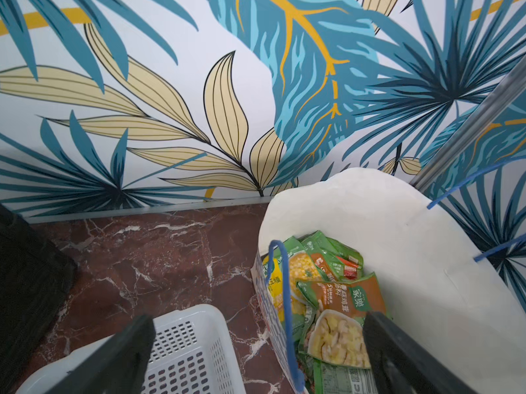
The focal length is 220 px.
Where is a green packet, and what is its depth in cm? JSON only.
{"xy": [325, 255], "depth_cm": 44.7}
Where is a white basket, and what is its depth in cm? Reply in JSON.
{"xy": [193, 364], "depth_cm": 38.8}
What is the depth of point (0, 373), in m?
0.312
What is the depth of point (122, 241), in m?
0.500
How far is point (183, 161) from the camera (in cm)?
49.9
